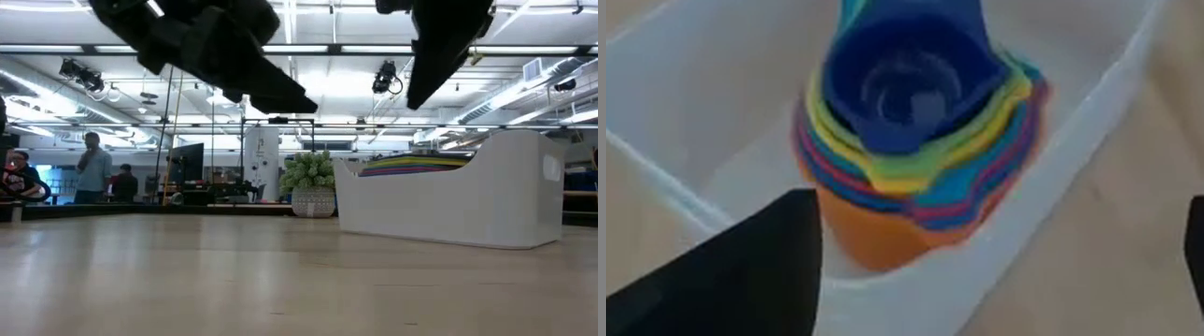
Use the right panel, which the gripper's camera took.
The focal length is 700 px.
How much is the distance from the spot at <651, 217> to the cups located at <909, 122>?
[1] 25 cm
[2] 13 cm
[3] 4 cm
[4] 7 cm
2
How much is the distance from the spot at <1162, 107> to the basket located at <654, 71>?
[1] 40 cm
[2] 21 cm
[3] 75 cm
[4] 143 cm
2
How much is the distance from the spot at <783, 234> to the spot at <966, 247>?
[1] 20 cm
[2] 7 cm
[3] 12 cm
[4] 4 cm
3
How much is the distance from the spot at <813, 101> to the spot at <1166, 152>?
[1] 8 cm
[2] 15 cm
2
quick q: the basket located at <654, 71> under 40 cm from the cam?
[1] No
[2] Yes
2
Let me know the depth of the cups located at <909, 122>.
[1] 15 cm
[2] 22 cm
2
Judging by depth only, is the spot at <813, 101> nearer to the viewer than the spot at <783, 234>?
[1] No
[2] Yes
1
